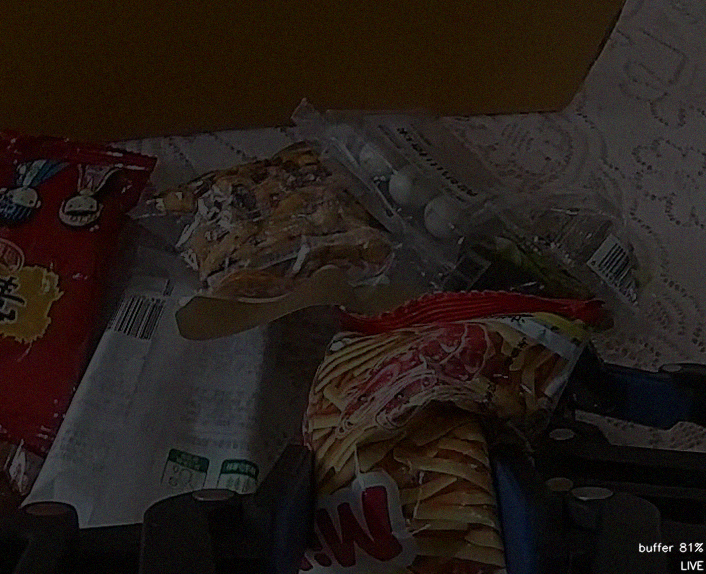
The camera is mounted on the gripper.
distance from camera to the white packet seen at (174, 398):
213 mm.
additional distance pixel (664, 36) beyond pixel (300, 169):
194 mm.
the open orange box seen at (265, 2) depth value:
268 mm.
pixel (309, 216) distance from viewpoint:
242 mm.
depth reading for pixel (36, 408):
214 mm.
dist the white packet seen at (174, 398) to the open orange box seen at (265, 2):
149 mm.
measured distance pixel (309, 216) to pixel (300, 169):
23 mm.
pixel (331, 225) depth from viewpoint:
241 mm.
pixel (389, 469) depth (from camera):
135 mm.
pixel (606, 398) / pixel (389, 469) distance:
139 mm.
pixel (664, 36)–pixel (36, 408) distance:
431 mm.
